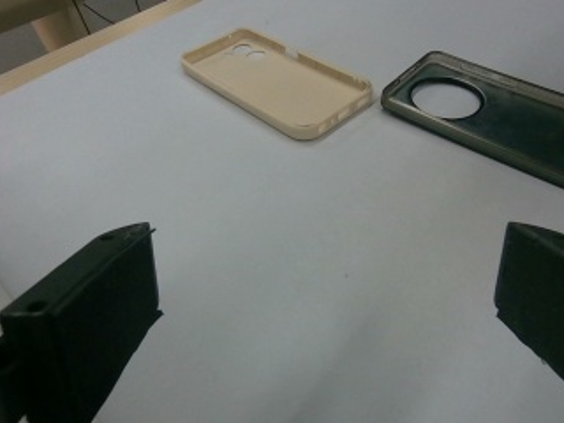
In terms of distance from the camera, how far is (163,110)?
314 mm

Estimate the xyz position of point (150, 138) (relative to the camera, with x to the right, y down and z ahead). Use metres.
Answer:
(-0.098, -0.055, 0.290)

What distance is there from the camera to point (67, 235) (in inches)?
9.19

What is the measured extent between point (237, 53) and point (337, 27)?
0.106 m

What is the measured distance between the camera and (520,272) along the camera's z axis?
0.082 metres

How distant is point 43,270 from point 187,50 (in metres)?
0.256

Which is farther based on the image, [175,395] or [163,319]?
[163,319]

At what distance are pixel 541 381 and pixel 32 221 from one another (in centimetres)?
28.7

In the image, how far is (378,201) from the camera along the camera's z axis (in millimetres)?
228

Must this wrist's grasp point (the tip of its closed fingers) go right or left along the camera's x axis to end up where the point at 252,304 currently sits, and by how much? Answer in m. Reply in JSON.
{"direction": "left", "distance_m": 0.028}

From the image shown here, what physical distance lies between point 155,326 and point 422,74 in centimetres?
26.7

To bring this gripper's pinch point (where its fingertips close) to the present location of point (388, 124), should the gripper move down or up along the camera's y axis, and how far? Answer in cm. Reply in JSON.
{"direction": "up", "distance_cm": 7.1}

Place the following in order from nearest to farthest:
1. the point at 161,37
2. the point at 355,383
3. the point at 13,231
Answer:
1. the point at 355,383
2. the point at 13,231
3. the point at 161,37

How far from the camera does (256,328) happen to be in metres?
0.182

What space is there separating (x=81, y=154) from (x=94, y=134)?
0.073ft

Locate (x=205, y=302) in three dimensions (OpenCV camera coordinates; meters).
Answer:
(-0.039, 0.046, 0.195)

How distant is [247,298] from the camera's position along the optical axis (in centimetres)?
19.4

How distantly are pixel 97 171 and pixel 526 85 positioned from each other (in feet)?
1.053

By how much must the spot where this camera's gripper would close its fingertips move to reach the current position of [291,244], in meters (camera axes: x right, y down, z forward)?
(-0.008, 0.011, 0.100)

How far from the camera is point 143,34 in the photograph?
41.6cm

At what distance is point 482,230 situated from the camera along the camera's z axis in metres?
0.207

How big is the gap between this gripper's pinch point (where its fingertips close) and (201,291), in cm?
10.7

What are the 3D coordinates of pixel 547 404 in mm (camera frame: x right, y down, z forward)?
(107, 78, 148)

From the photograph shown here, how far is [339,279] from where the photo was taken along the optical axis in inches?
7.71

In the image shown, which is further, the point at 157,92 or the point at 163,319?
the point at 157,92

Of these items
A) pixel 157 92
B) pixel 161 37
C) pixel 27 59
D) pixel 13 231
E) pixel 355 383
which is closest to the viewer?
pixel 355 383
